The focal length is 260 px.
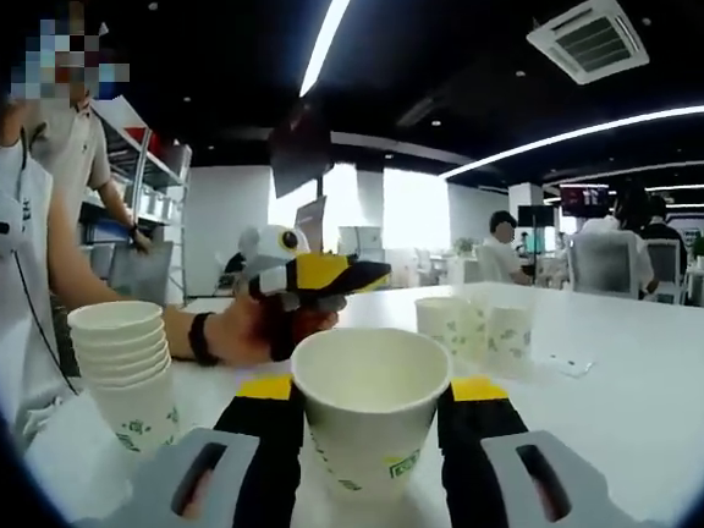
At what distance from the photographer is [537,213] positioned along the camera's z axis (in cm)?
302.9

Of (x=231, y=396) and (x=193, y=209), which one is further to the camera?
(x=193, y=209)

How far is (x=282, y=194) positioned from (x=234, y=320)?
104.7cm

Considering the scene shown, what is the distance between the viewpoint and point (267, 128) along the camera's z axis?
345.3 centimetres

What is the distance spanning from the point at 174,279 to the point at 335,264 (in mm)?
4082

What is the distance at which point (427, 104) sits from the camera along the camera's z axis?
3.005 m

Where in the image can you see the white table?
(622,403)

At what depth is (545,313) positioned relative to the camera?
485mm

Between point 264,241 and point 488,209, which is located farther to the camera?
point 488,209

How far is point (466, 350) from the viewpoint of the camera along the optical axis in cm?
31.1

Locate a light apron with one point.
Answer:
(17,220)

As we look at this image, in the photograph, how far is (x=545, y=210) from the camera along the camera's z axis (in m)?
2.912

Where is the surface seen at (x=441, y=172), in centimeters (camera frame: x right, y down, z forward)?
(205.1, -210.2, 546.1)

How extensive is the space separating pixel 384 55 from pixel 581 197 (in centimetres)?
255.5

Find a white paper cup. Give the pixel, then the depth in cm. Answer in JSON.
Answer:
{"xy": [366, 416], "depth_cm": 7.1}

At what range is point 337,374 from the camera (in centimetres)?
11.8

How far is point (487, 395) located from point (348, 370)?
0.067 meters

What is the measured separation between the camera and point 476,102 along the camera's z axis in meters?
2.686

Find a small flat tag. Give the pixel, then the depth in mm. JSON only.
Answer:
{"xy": [570, 367], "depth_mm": 226}

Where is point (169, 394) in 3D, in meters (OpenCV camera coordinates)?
(-0.119, 0.084, 0.120)

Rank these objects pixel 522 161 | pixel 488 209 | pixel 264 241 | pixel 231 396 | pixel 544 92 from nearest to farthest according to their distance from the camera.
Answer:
pixel 231 396
pixel 264 241
pixel 544 92
pixel 522 161
pixel 488 209
